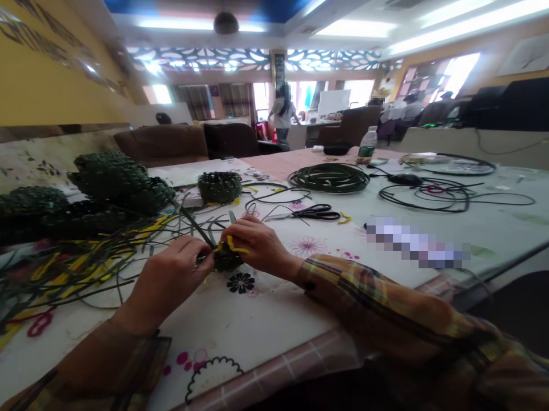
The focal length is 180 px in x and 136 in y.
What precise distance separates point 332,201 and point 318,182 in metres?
0.12

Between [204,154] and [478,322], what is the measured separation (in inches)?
73.79

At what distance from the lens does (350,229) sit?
0.46 meters

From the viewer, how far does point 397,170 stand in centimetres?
86.4

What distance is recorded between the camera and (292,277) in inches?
9.73

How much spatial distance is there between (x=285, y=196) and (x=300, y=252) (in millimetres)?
304

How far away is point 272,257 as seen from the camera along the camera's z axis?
0.800ft

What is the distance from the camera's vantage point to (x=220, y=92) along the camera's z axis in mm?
4480

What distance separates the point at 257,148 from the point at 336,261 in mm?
1841

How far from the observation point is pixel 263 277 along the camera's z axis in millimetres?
328

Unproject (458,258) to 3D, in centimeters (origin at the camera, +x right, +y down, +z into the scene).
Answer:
(34.6, 13.5, 37.4)

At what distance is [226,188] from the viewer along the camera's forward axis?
1.817 feet

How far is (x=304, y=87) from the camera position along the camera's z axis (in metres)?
5.86

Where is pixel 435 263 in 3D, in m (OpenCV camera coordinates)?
(0.314, 0.152, 0.383)

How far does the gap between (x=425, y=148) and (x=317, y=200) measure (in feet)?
7.00

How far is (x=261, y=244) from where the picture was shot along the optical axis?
0.803 ft

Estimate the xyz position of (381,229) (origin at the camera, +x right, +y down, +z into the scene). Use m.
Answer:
(0.237, 0.074, 0.427)
